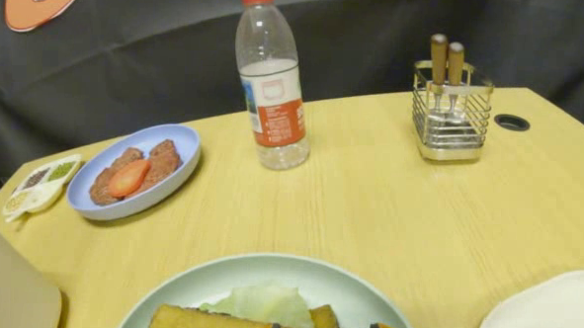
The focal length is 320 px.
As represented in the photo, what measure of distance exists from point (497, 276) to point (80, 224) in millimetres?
452

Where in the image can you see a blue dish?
[184, 160]

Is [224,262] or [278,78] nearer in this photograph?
[224,262]

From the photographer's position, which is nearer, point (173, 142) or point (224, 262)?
point (224, 262)

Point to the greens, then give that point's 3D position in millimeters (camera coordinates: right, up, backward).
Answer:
(262, 306), at (-21, -102, -181)

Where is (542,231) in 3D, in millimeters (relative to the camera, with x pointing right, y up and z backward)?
(223, -65, -213)

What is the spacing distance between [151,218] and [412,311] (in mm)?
280

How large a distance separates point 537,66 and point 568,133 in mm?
349

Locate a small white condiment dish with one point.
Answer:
(41, 187)

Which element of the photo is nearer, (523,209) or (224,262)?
(224,262)

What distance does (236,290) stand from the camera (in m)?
0.202

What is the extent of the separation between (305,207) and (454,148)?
0.182m

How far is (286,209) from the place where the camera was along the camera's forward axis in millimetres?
304

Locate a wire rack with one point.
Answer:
(452, 116)

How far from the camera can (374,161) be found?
1.177 ft

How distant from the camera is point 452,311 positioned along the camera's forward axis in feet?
0.566

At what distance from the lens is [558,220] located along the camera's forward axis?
0.714 ft

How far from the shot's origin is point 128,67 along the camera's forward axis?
588 mm

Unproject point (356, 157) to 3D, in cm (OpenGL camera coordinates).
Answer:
(7.6, 0.9, -37.4)

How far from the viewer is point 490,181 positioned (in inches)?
11.45

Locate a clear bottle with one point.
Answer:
[271,80]

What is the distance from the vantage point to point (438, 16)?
555 mm
